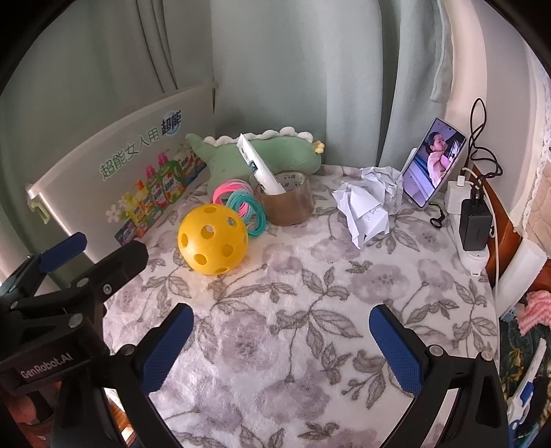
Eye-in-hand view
Could you estimate how far the grey floral blanket at (280, 363) is from the camera, in centimeters?
19.1cm
Can you tell whether the yellow ball at (213, 238) is broader than 10cm? Reply YES or NO.
NO
Find the depth of the yellow ball at (213, 238). Use centimeters.
23.1cm
